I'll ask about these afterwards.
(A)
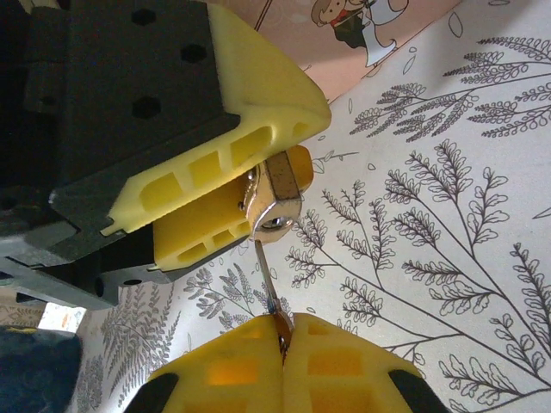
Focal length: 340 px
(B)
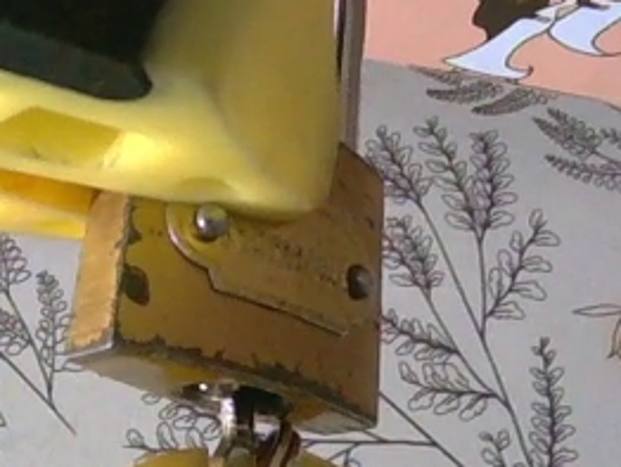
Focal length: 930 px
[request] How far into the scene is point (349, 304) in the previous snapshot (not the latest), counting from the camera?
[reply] 11.9 cm
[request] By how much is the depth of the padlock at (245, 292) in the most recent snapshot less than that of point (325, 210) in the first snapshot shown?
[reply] 6.3 cm
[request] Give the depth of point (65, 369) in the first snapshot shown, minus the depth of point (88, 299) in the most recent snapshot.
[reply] 24.5 cm
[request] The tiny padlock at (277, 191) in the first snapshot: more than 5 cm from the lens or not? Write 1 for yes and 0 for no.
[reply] 1
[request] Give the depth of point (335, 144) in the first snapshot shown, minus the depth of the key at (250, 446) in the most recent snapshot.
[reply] 6.4 cm
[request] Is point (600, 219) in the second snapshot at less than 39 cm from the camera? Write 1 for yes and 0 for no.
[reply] 1
